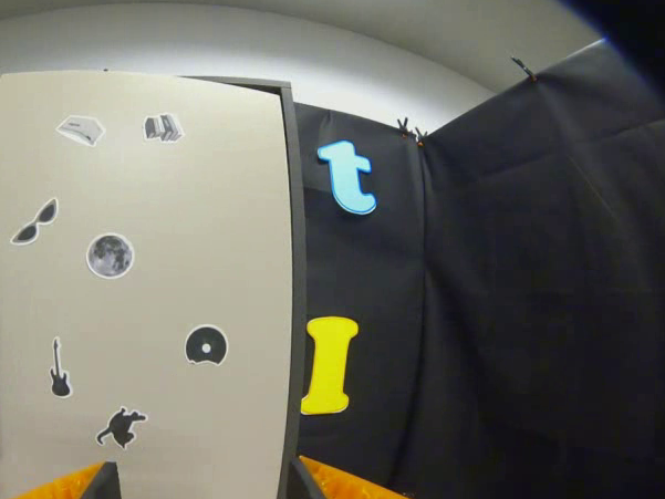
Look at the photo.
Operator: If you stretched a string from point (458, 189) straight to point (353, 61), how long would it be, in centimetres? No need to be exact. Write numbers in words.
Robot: eighty-two centimetres
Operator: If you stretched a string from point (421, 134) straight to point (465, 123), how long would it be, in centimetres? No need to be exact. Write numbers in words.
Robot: thirty-three centimetres
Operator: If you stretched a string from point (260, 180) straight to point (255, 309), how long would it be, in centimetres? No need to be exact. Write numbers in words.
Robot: sixteen centimetres
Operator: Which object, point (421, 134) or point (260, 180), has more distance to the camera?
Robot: point (421, 134)
